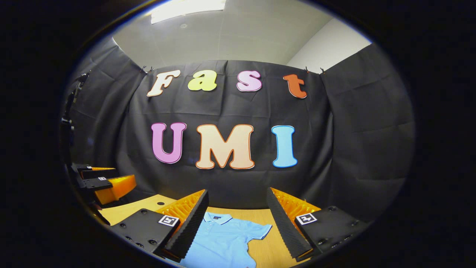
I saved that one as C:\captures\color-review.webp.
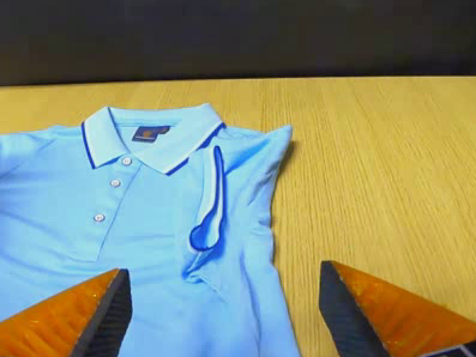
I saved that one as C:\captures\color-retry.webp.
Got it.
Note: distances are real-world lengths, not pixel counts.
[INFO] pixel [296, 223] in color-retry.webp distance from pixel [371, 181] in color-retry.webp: 0.093 metres
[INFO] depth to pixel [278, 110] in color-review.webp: 0.825 metres
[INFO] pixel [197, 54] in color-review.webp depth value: 1.846 metres
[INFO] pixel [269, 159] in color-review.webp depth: 0.713 metres
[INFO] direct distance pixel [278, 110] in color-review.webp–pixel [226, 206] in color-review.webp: 0.858 metres
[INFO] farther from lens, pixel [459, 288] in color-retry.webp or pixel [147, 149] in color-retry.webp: pixel [147, 149] in color-retry.webp
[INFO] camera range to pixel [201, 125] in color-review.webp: 0.743 metres
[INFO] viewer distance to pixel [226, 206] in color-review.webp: 0.663 metres
